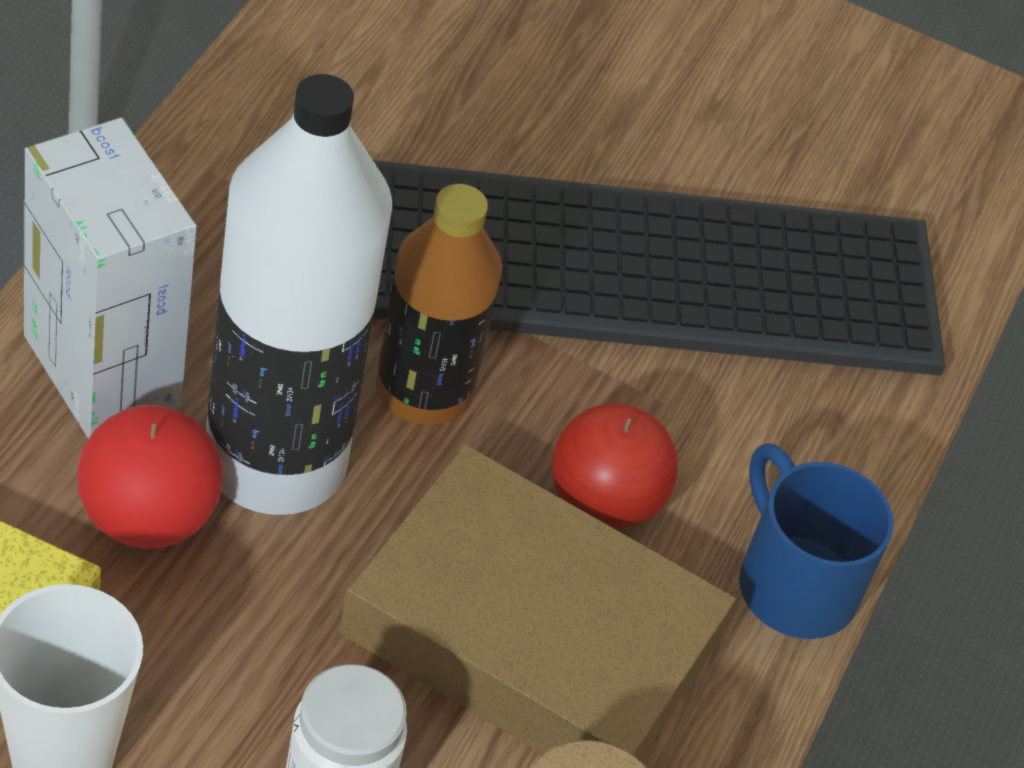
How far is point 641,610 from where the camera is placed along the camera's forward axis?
145.4cm

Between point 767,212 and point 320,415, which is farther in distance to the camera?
point 767,212

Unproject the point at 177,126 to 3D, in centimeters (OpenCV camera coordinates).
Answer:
(-22.5, -17.4, 170.0)

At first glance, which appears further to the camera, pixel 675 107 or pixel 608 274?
pixel 675 107

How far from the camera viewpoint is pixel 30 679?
1.364 m

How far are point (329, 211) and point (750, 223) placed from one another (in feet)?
1.496

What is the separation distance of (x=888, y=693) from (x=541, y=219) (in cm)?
84.2

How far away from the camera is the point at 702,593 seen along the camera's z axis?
1.468 metres

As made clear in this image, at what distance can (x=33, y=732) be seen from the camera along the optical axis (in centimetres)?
130.2

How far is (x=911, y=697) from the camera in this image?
2341mm

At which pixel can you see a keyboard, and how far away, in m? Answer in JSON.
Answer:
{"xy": [691, 270], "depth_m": 1.666}

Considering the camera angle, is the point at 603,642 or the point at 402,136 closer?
the point at 603,642

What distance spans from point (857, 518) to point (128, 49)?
4.634ft

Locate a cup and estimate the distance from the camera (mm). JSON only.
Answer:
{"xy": [66, 670], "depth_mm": 1372}

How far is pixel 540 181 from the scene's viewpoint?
170.0 centimetres

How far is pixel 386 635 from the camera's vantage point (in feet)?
4.729

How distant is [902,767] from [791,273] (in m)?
0.763

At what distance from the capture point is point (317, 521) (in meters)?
1.514

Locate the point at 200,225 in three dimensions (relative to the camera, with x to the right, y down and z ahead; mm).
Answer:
(-203, -104, 1648)
